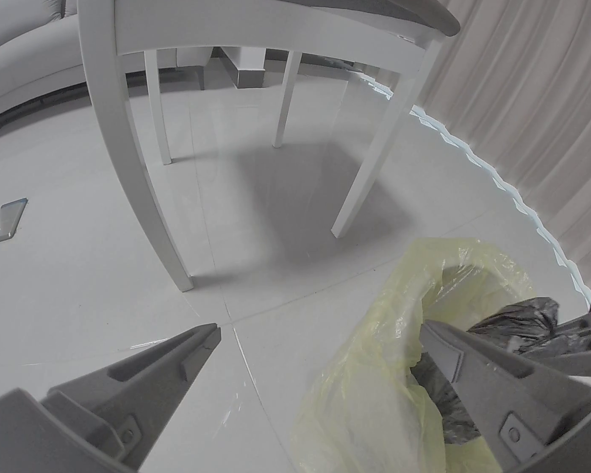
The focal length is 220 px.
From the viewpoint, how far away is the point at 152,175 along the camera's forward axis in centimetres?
50.9

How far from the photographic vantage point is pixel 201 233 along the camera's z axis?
438 millimetres

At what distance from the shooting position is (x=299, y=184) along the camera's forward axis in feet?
1.91

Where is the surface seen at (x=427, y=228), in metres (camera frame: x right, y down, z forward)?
(0.382, -0.019, 0.572)

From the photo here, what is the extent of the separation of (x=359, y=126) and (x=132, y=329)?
1.06 metres

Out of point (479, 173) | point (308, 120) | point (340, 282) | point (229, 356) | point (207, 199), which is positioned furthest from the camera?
point (479, 173)

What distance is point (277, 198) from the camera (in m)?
0.53

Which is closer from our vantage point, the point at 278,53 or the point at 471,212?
the point at 471,212

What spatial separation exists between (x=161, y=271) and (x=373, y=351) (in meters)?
0.39

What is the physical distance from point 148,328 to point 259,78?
3.676 ft

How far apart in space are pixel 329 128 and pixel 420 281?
818 mm

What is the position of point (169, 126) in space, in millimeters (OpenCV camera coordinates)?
(-445, -373, 652)

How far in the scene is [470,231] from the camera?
607mm

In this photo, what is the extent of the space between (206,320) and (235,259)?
0.411ft

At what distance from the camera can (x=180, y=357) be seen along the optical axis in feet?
0.23

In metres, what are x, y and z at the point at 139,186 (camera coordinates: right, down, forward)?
(-0.148, -0.044, 0.181)

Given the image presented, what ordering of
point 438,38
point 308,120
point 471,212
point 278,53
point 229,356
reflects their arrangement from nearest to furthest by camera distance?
1. point 438,38
2. point 229,356
3. point 471,212
4. point 308,120
5. point 278,53

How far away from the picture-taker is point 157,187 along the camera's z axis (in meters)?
0.49

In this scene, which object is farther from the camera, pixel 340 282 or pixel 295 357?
pixel 340 282

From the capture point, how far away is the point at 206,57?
74.0cm

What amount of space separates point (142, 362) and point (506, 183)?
156.5cm

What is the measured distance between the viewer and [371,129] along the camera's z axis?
3.005 ft
